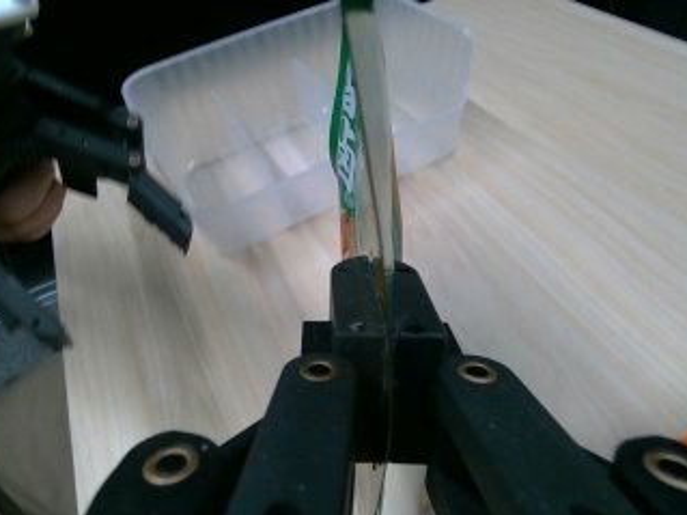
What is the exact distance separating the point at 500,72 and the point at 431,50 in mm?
119

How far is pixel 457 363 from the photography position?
0.075 meters

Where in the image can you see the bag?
[362, 151]

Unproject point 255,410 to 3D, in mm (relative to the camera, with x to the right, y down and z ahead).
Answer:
(-50, 86, 261)

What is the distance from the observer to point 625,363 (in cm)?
25.4

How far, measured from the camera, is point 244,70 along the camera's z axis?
0.389 metres

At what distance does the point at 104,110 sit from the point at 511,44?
43.2 centimetres

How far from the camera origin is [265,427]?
0.059 m

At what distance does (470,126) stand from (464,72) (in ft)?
0.215

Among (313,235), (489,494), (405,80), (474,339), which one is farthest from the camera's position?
(405,80)

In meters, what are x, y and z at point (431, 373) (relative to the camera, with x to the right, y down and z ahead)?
(0.014, 0.019, 0.077)

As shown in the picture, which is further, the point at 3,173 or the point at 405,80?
the point at 405,80

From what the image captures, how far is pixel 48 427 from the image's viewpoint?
1.179 ft

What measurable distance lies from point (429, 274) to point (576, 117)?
21.1 centimetres

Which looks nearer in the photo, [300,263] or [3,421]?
[300,263]

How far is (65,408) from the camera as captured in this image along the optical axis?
368 mm

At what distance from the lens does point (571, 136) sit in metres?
0.386

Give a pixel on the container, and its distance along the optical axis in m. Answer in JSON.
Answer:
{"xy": [298, 119], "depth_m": 0.439}

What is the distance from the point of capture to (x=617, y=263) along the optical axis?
0.975ft
